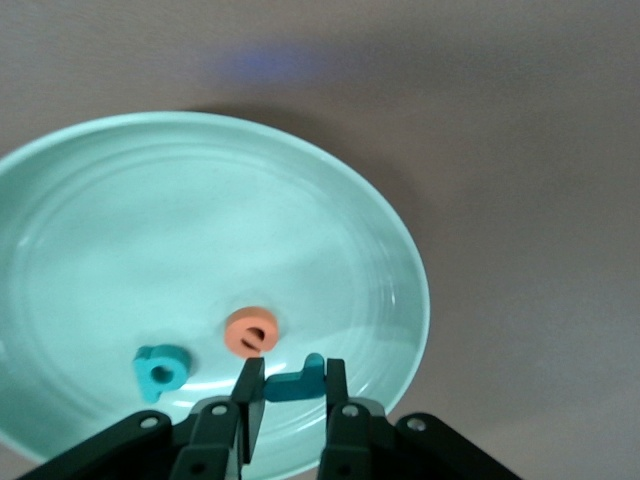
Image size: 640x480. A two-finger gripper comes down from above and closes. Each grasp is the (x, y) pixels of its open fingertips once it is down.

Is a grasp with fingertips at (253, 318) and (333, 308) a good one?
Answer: No

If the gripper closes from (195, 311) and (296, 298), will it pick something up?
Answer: No

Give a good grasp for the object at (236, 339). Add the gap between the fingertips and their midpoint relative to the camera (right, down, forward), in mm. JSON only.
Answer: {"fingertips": [[212, 343], [293, 320]], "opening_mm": 41, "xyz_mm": [-34, 44, 187]}

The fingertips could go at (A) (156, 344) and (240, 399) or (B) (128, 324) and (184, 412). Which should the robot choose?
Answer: B

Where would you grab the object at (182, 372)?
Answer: [[116, 377], [213, 369]]

